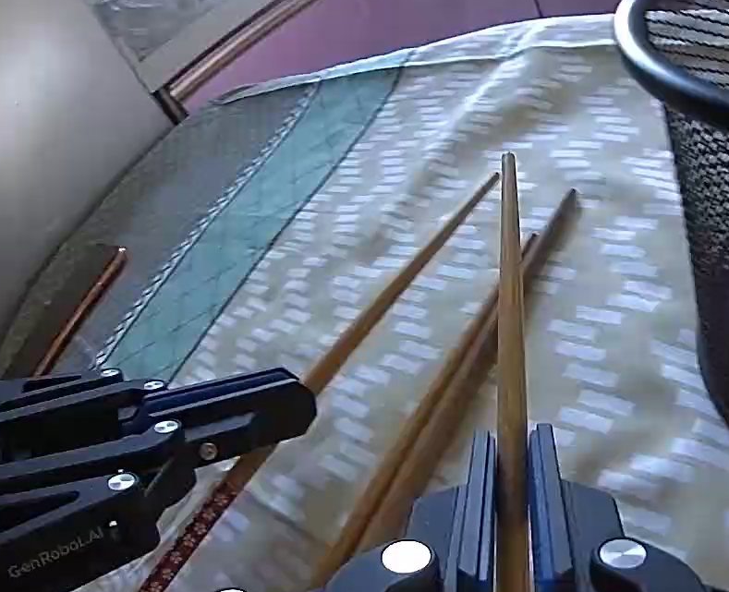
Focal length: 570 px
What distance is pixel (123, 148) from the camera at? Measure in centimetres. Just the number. 53.4
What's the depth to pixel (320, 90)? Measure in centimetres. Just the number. 39.6
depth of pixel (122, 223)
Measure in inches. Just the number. 17.9
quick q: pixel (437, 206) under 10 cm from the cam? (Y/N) N
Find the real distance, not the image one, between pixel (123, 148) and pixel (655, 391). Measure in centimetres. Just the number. 54.7
